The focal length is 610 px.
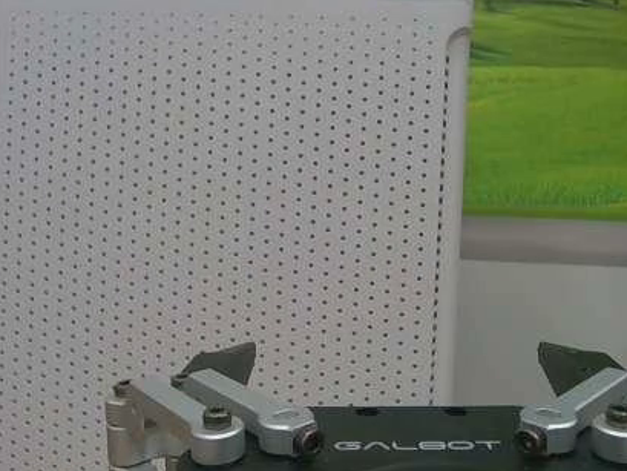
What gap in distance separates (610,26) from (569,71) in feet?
0.36

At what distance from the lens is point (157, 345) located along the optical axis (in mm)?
696

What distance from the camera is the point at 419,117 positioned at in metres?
0.64

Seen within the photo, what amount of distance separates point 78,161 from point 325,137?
281 mm

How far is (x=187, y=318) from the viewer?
0.69 meters

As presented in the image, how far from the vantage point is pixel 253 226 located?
671 millimetres

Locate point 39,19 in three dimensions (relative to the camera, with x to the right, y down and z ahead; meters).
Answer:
(-0.307, -0.243, 0.697)

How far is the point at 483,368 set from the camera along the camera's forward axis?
114.1 cm

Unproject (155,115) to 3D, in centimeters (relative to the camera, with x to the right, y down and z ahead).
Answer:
(-17.4, -13.3, 68.2)

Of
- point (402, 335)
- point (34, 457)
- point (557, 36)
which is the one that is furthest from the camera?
point (557, 36)

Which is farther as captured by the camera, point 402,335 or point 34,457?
point 34,457

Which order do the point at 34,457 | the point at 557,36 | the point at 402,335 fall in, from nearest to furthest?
the point at 402,335 → the point at 34,457 → the point at 557,36

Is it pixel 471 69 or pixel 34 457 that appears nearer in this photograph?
pixel 34 457

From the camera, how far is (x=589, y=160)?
107.8 centimetres

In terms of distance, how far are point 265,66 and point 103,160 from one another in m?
0.21

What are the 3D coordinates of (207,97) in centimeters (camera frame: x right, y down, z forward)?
(-11.5, -15.1, 67.2)

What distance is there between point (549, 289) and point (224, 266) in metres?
0.69

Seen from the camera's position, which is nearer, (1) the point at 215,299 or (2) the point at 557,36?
(1) the point at 215,299

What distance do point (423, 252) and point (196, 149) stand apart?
0.895 feet

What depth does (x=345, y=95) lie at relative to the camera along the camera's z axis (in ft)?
2.12

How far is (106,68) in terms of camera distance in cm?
68.8

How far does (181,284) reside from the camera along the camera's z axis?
2.256 ft

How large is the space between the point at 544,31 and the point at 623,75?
0.543ft
